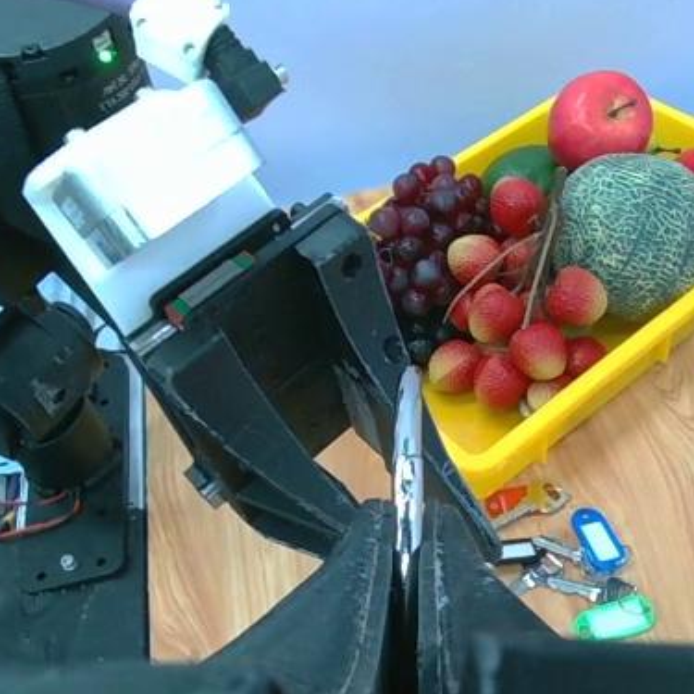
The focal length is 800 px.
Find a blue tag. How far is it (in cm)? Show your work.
Location: (591, 526)
Edges: (575, 511), (615, 568)
Apparent size = sqrt((615 - 575)^2 + (568 - 511)^2) = 70 px
True size: about 4.5 cm
Depth = focal length * true size / apparent size = 800 * 4.5 / 70 = 51.4 cm
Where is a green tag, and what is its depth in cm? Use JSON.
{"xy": [619, 619], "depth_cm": 46.5}
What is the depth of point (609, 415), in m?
0.56
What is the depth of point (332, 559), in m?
0.11
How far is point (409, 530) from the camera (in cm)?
12.7
